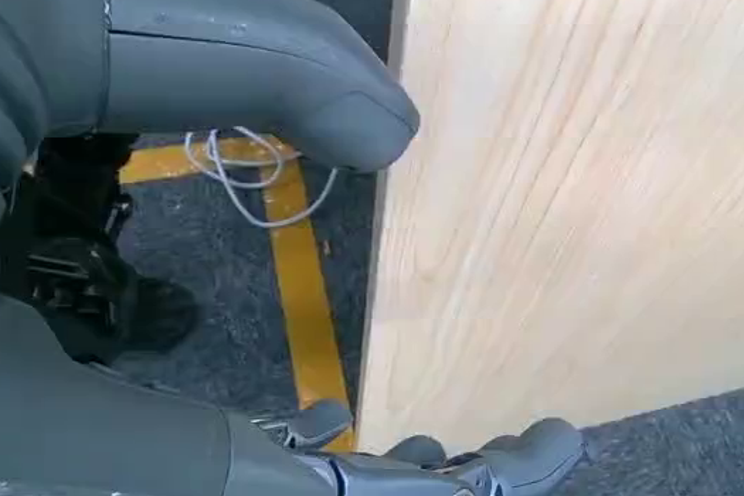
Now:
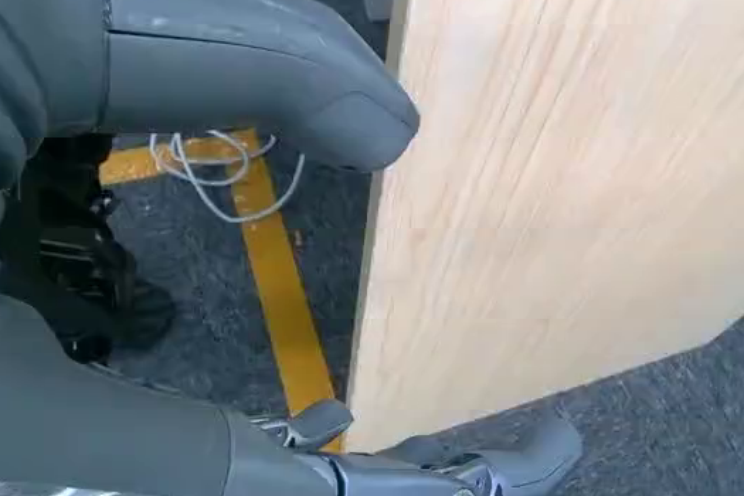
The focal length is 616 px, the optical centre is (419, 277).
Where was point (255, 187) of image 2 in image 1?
[288, 192]
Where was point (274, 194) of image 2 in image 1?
[306, 200]
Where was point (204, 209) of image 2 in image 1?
[235, 211]
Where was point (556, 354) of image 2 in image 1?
[583, 393]
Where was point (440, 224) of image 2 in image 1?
[450, 265]
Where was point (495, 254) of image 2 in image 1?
[514, 295]
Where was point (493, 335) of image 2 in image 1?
[514, 373]
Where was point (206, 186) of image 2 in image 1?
[238, 188]
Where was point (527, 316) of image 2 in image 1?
[551, 356]
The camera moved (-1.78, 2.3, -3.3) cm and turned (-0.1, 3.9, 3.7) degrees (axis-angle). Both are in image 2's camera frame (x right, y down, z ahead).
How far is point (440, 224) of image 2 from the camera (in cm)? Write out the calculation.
In image 1: (450, 265)
Lens distortion: small
With the camera's turn undone = (450, 265) rotated by (0.1, -3.9, -3.7) degrees = (407, 263)
Shift in y = 263 - 224 = 39 px
Pixels from centre = 263 - 277 = -14 px
Depth = (focal length * move down - pixels from centre * move ahead) / shift = (616 * 2.3 - (-14) * (-3.3)) / 39 = (1416.8 - 46.2) / 39 = 1370.6 / 39 = 35.1 cm
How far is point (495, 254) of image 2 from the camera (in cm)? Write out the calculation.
In image 1: (514, 295)
Lens distortion: small
With the camera's turn undone = (514, 295) rotated by (0.1, -3.9, -3.7) degrees = (472, 289)
Shift in y = 289 - 254 = 35 px
Pixels from centre = 289 - 277 = 12 px
Depth = (focal length * move down - pixels from centre * move ahead) / shift = (616 * 2.3 - 12 * (-3.3)) / 35 = (1416.8 - (-39.6)) / 35 = 1456.4 / 35 = 41.6 cm
